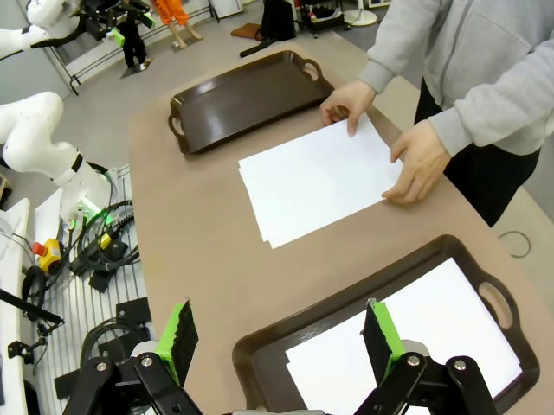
- Give me the range from the camera to the surface at column 492, row 266.
A: 422 millimetres B: 207 millimetres
- A: 422 millimetres
- Along the camera's optical axis, how much farther is the surface at column 122, row 243 than the surface at column 34, row 123?
A: 424 millimetres B: 914 millimetres C: 196 millimetres D: 91 millimetres
- C: 196 millimetres
- If I drew a straight line from the surface at column 122, row 243 to the surface at column 492, row 266, how long would it be?
A: 852 millimetres B: 1357 millimetres
- A: 852 millimetres
- Need depth of the surface at column 30, row 79 from the camera.
A: 2928 millimetres B: 1606 millimetres
- A: 2928 millimetres
- Need depth of the surface at column 434, row 73 from the camera.
A: 582 millimetres B: 1052 millimetres C: 1901 millimetres D: 322 millimetres
- A: 582 millimetres
- Need depth of the surface at column 129, row 200 from the camera.
A: 844 millimetres B: 1646 millimetres
- A: 844 millimetres
- Kindly provide the distance between the surface at column 30, row 79 and the surface at column 34, row 123.
A: 1963 millimetres B: 3949 millimetres C: 976 millimetres
- B: 3949 millimetres
- i need the depth for the surface at column 195, row 100
A: 432 millimetres B: 827 millimetres
- B: 827 millimetres
